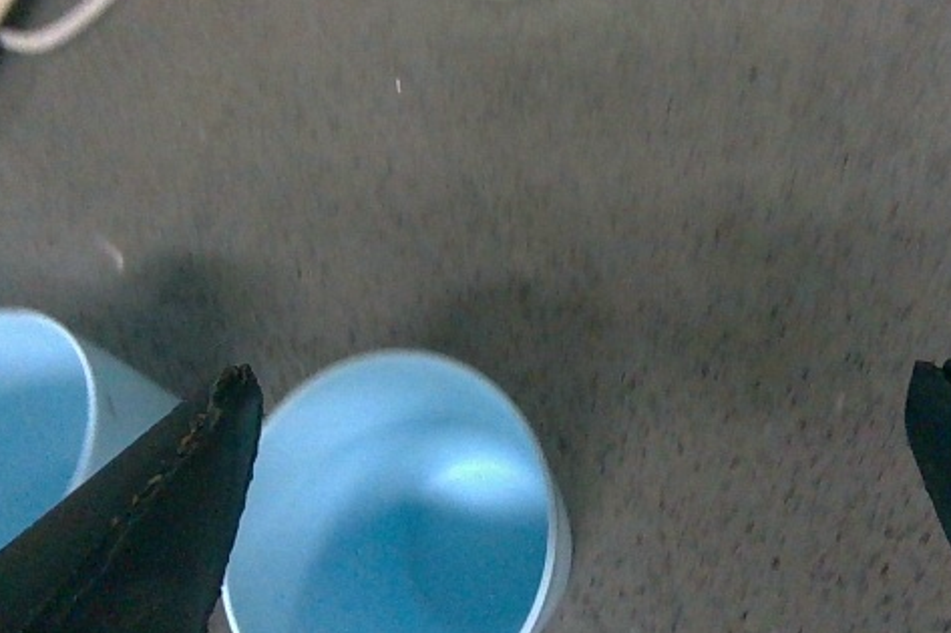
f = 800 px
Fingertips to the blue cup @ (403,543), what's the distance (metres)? ~0.164 m.
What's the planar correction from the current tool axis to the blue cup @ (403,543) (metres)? 0.036 m left, 0.139 m down.
